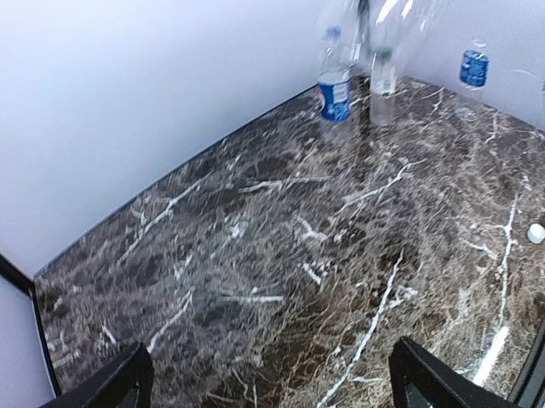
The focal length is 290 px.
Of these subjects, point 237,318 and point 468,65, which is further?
point 468,65

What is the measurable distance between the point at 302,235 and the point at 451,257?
22.8cm

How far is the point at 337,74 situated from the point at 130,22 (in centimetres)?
39.2

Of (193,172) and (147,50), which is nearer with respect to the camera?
(147,50)

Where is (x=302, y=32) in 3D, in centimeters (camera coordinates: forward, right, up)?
(69.8, 10.2, 47.1)

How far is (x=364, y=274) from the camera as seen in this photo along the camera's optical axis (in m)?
0.37

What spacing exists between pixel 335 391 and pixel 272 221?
10.76 inches

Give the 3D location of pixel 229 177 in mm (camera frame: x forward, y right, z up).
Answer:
(565, -70, 54)

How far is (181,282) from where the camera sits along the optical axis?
1.371 feet

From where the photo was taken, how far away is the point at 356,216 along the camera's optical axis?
1.449 feet

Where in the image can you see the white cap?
(535, 233)

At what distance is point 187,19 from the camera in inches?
19.57

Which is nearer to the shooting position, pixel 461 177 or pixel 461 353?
pixel 461 353

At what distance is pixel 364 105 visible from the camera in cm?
66.3

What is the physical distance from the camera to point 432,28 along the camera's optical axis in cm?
65.5

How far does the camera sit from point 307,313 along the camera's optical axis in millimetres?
352

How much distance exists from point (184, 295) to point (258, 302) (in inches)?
4.41

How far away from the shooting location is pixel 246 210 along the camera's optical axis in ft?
1.62
